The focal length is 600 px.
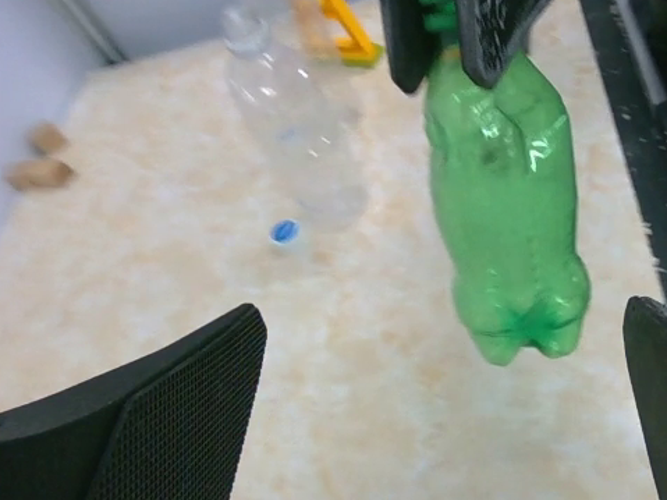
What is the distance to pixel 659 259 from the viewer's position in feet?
1.37

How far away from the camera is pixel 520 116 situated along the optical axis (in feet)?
0.67

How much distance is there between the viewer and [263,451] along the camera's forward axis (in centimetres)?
46.3

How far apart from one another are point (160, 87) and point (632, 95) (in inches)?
24.18

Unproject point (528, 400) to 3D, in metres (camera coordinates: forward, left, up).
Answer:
(0.398, -0.133, -0.103)

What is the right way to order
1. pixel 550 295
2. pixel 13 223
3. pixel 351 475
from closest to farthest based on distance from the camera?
pixel 550 295, pixel 351 475, pixel 13 223

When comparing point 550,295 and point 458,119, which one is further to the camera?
point 550,295

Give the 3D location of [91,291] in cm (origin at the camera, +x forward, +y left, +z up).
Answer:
(65.3, 23.6, -4.1)

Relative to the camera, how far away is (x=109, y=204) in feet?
2.41

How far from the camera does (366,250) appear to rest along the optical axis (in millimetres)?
538

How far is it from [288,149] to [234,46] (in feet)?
0.29

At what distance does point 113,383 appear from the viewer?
3.96 inches

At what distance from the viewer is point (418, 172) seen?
569 millimetres

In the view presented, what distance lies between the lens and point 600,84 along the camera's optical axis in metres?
0.54

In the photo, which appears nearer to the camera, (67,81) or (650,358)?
(650,358)

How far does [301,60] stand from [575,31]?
0.32m

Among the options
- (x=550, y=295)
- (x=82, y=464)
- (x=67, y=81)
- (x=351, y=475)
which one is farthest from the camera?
(x=67, y=81)

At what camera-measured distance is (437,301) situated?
475 millimetres

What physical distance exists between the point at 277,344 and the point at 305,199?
0.13m

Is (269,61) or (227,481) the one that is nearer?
(227,481)

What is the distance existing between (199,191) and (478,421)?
0.41 meters

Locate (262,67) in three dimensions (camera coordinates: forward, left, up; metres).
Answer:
(0.447, 0.049, 0.132)

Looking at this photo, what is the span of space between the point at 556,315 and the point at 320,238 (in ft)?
1.16
